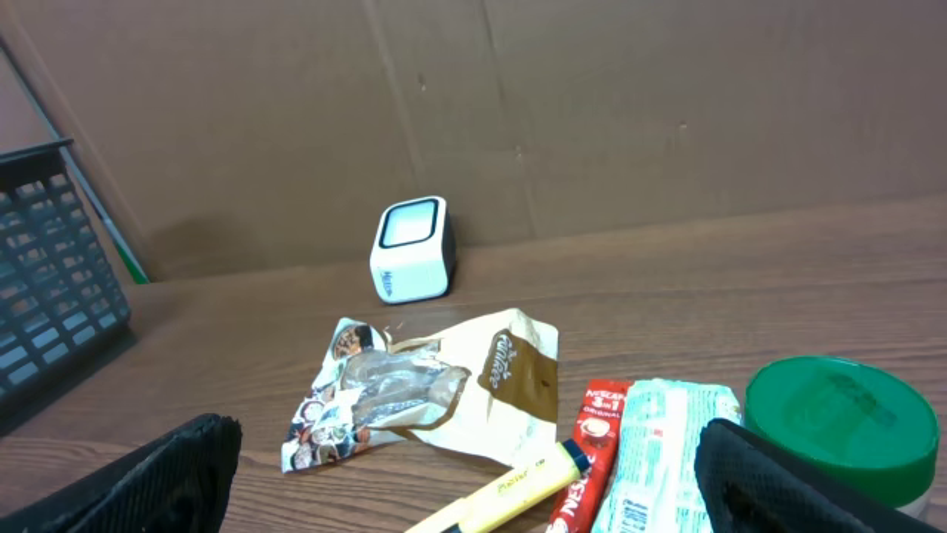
Q1. How far away along the pointing direction is the yellow highlighter from the gripper fingertips? Report lengths in m.
A1. 0.117 meters

Q2. How far to the left or right of where the gripper is pointing is the yellow highlighter? Report lengths in m.
A2. right: 0.006 meters

